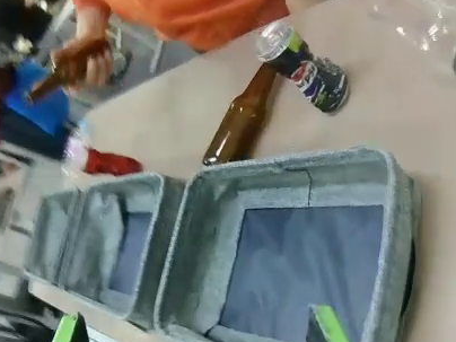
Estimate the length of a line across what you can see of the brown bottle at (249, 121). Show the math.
Physical span: about 6.0 cm
Endpoints: (227, 110), (262, 128)
Apparent span = sqrt((262 - 227)^2 + (128 - 110)^2) = 39 px
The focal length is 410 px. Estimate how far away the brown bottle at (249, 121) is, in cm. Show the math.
Depth = focal length * physical span / apparent span = 410 * 6.0 / 39 = 63.1 cm
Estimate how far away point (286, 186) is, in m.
0.50
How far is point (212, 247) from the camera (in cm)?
56.3
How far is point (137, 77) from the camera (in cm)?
338.7
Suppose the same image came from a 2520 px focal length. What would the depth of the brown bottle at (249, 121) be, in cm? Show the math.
Depth = focal length * physical span / apparent span = 2520 * 6.0 / 39 = 387.7 cm
